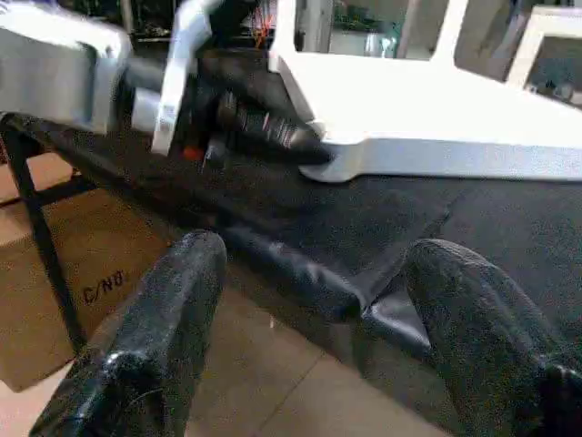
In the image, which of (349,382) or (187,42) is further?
(349,382)

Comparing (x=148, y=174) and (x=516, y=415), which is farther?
(x=148, y=174)

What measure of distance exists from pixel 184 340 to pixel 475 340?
0.188 ft

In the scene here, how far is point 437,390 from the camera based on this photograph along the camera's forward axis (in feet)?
0.54

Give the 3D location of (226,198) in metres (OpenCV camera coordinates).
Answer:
(-0.045, -0.015, 0.259)

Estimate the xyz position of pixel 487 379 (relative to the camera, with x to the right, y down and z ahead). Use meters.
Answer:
(0.038, 0.031, 0.069)

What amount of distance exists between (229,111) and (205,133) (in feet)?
0.07

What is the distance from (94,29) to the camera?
0.21m

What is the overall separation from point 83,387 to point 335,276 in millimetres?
152

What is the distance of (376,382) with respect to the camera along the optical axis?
19.2cm

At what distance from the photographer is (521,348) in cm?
6.1

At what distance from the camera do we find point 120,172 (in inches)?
11.51

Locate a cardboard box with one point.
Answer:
[100,250]

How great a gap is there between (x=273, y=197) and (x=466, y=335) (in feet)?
0.65

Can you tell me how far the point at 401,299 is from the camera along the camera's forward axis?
184mm

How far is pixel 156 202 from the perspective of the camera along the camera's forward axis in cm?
26.3

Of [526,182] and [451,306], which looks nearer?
[451,306]

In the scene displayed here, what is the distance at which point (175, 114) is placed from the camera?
0.21 meters
